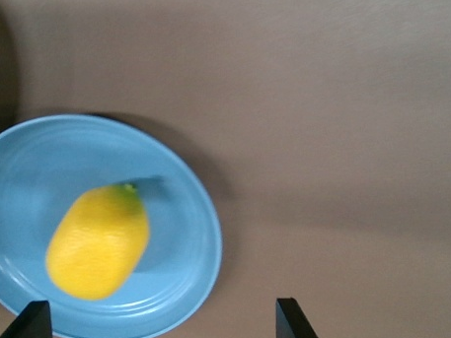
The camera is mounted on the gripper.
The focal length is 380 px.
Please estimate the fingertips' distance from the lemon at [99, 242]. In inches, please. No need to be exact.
4in
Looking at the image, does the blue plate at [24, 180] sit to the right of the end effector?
no
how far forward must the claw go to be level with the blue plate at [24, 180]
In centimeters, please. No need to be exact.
12cm
